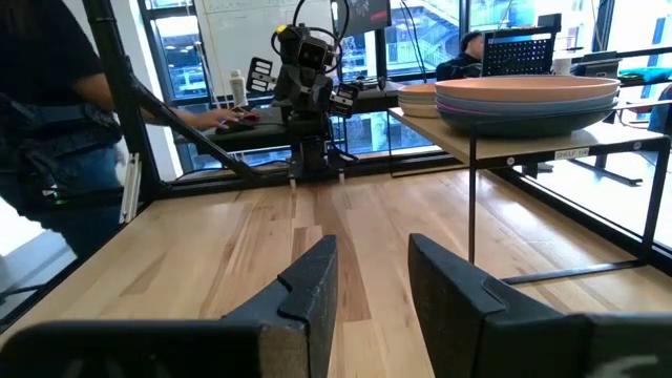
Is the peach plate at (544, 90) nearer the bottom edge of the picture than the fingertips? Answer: no
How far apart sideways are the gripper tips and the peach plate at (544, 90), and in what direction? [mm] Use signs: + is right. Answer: +179
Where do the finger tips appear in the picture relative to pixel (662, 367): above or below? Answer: above
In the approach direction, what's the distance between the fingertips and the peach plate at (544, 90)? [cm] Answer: 23.6
